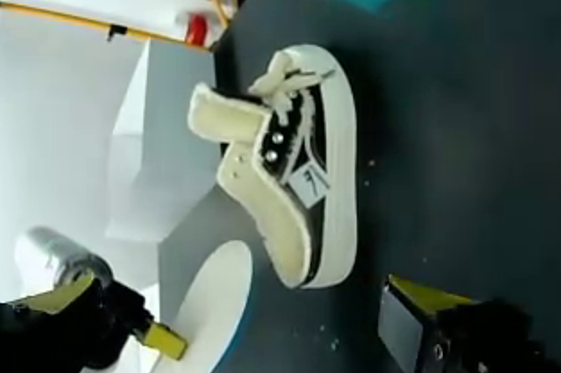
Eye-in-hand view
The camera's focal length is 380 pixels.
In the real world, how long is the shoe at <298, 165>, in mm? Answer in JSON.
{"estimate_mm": 210}
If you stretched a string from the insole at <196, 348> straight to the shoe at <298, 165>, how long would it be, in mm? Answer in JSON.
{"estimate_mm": 195}
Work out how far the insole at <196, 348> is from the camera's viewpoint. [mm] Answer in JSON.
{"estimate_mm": 317}
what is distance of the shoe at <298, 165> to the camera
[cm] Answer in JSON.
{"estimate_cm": 33.9}
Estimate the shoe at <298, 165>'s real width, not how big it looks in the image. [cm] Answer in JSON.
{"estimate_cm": 13.1}
